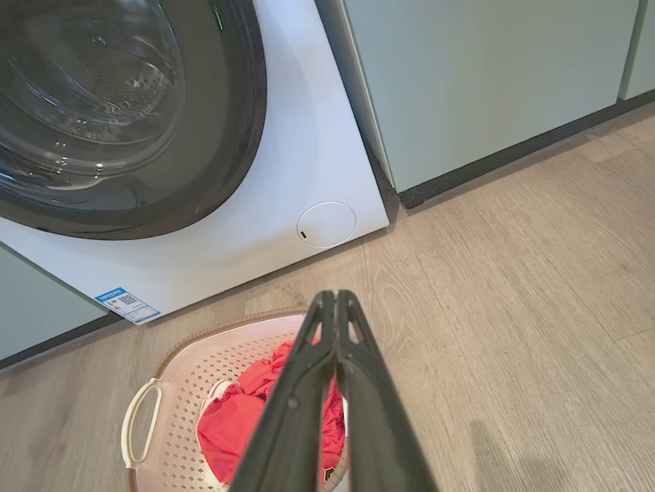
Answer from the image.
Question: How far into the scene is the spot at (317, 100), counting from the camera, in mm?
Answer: 464 mm

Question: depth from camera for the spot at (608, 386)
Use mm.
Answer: 397 mm

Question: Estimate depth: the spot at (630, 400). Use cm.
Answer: 38.0 cm

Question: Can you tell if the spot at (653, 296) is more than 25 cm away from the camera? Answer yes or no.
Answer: yes

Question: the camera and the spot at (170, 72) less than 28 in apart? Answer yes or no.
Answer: yes

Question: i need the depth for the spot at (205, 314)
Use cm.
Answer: 73.7 cm

